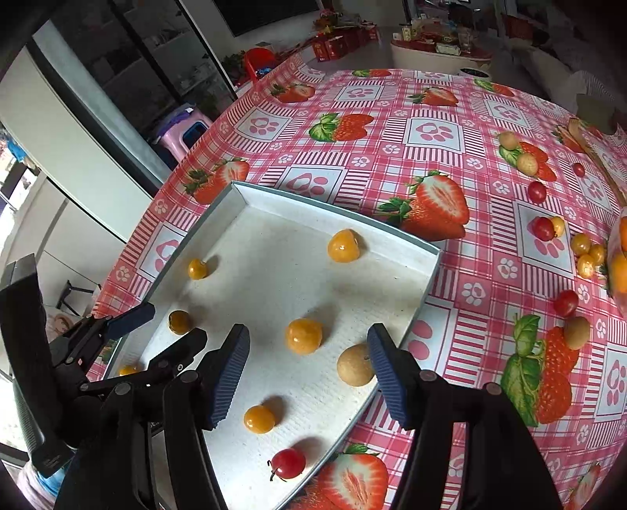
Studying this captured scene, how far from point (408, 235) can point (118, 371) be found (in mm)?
301

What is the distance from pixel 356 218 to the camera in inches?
6.58

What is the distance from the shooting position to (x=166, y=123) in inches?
38.44

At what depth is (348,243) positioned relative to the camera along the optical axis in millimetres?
173

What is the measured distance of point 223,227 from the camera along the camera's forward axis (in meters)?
0.246

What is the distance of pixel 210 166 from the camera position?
29.3cm

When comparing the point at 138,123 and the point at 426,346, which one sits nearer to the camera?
the point at 426,346

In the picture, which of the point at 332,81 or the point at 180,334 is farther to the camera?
the point at 332,81

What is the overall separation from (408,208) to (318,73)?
0.434 meters

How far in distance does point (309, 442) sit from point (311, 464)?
18mm

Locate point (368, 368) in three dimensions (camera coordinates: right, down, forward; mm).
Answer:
(35, 57, 126)

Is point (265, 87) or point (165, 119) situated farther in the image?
point (165, 119)

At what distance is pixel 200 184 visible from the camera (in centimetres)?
28.5

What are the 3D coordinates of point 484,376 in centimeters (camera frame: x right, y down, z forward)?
(12.1, 7.3, 11.8)

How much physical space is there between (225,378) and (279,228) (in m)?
0.164

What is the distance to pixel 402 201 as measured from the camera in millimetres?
203

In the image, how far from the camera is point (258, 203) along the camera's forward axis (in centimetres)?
23.8
